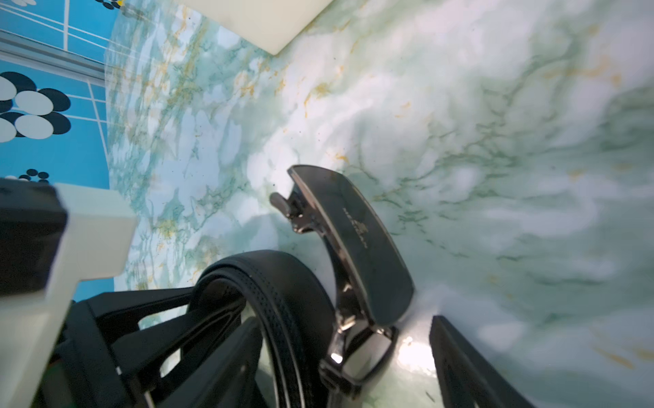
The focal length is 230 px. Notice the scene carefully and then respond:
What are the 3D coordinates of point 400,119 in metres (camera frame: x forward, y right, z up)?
(0.107, 0.028, 0.035)

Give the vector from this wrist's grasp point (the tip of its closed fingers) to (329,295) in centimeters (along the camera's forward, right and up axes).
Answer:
(3.6, -0.6, -0.1)

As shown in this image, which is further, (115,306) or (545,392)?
(115,306)

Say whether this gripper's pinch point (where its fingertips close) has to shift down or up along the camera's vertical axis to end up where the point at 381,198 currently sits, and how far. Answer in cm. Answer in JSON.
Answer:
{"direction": "up", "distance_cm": 5.1}

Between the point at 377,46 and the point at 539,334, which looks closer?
the point at 539,334

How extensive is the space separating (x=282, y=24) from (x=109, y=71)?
22.64 inches

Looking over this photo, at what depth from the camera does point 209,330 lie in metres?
0.17

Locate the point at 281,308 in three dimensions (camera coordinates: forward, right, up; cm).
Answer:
(11.4, -2.9, -5.1)

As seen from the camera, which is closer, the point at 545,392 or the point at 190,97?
the point at 545,392

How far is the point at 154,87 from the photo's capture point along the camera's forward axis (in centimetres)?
30.9

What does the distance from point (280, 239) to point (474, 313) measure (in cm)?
11.5

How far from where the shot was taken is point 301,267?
139 mm

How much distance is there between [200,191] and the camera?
225 millimetres

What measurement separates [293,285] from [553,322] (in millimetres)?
109

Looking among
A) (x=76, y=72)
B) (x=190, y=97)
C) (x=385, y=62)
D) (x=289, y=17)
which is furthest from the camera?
(x=76, y=72)

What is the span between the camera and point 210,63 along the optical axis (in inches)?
8.48

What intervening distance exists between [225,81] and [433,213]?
200mm

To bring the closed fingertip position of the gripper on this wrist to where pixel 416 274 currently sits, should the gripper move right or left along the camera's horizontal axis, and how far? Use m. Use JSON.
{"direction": "right", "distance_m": 0.034}

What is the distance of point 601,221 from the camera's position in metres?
0.07

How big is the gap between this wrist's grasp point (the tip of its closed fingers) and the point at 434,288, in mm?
43

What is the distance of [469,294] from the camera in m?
0.09

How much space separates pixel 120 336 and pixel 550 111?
0.781 ft

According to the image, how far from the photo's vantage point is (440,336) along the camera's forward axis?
8.6cm

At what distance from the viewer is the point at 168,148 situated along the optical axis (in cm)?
27.6

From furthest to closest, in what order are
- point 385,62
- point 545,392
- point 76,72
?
point 76,72 → point 385,62 → point 545,392

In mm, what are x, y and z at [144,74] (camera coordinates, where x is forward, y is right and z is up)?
(335, -287, 171)

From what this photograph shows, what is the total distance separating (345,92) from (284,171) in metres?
0.06
